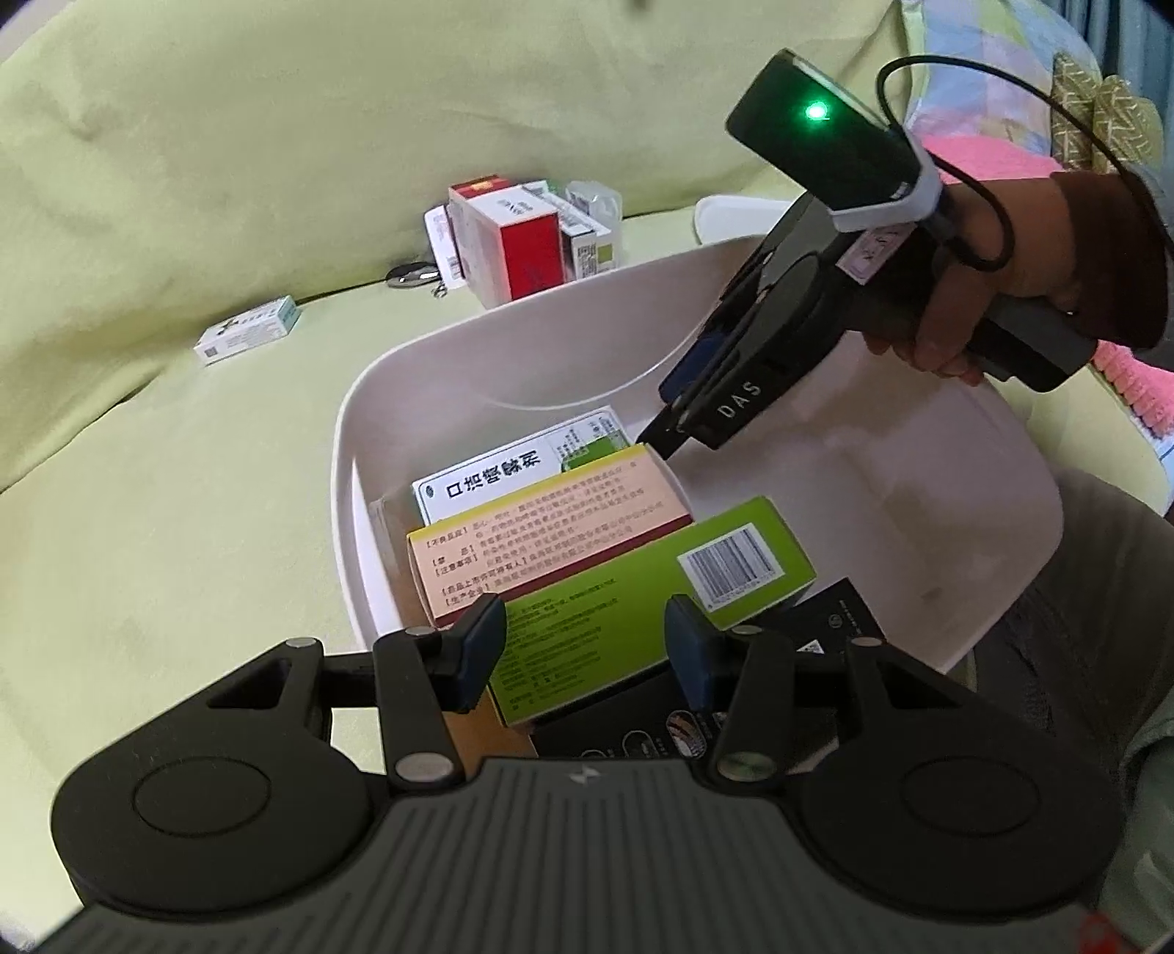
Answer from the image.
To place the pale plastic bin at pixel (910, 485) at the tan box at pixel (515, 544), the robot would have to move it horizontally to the left in the image.
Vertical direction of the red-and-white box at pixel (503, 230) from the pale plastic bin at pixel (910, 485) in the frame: up
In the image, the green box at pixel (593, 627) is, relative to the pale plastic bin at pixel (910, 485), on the left.
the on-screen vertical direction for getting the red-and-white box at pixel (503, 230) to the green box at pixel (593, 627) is down
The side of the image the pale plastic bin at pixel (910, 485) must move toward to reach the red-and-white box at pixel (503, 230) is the left.
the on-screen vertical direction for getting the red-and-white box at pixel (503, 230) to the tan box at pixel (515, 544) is down
